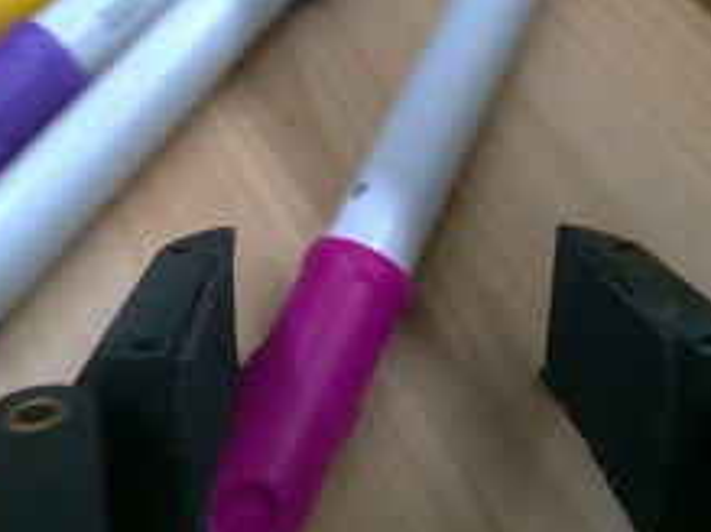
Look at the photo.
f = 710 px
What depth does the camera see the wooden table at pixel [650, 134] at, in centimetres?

I'd estimate 13 centimetres.

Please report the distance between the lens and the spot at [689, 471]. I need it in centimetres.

Depth: 7 centimetres.

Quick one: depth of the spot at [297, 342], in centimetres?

Estimated at 10 centimetres.

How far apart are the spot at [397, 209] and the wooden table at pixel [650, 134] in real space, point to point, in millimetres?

The distance is about 53 millimetres.

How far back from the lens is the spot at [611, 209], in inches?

5 inches or so.

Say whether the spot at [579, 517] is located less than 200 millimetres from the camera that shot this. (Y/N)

Y.

